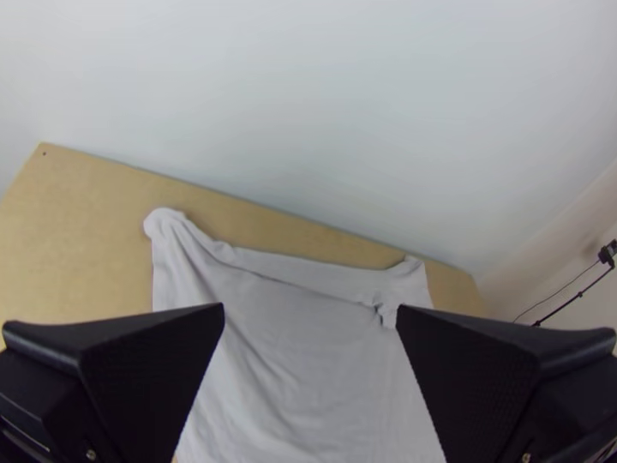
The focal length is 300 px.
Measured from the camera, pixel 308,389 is 36.6 centimeters away.
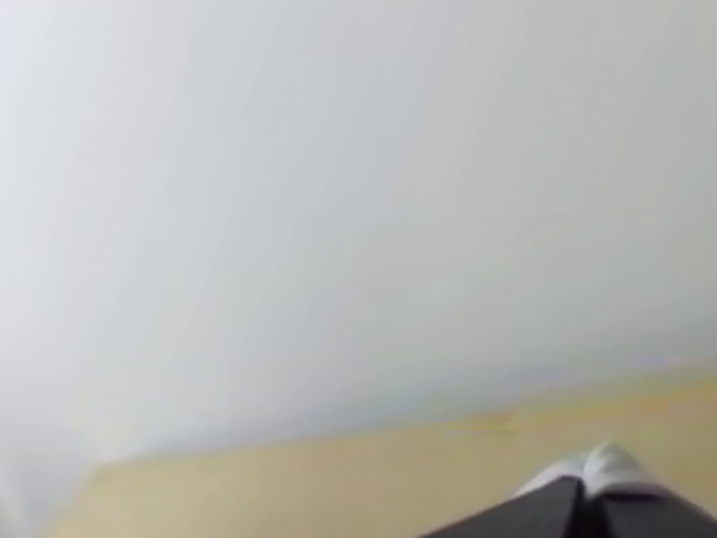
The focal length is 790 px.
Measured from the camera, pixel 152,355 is 80.8 centimeters away.
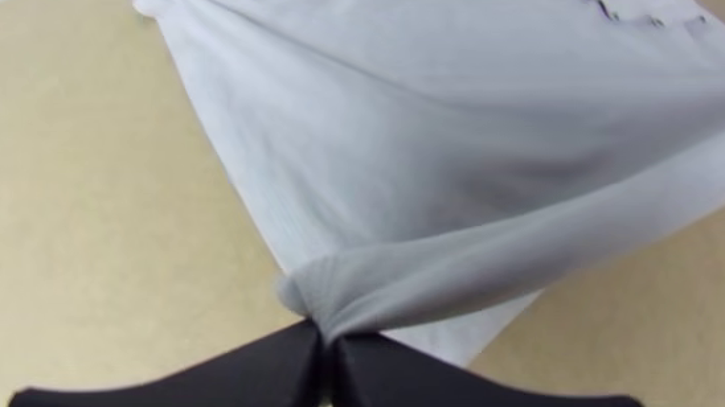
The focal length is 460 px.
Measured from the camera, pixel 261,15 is 32.4 centimeters away.
